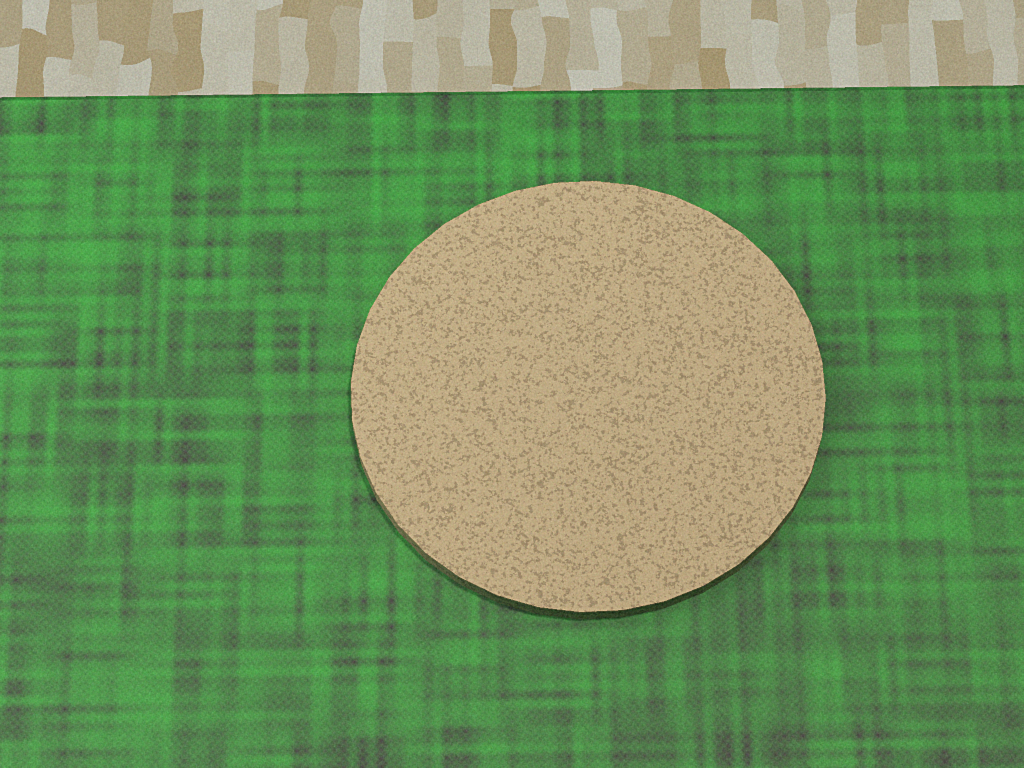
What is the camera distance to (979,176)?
695mm

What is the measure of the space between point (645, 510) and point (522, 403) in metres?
0.033

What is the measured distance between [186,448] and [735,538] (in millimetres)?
111

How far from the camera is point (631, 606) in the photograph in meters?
0.651

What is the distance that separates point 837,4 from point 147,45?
0.321 m

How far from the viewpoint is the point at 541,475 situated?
0.663 metres

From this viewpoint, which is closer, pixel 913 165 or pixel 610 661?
pixel 610 661

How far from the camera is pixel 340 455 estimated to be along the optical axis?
0.670m

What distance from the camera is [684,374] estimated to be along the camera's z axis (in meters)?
0.672

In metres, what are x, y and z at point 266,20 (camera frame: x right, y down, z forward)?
(-0.114, -0.169, 1.562)

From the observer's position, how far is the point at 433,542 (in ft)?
2.156

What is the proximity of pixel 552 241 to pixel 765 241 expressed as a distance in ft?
0.144

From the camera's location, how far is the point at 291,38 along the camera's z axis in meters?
1.557

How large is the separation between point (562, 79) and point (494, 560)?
0.909 metres

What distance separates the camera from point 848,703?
647 mm

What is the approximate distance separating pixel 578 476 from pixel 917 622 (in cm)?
7.2

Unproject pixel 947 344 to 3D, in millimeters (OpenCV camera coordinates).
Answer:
(88, -8, 679)

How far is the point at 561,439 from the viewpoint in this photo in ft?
2.186

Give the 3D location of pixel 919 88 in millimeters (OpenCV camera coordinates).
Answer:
(85, -62, 705)
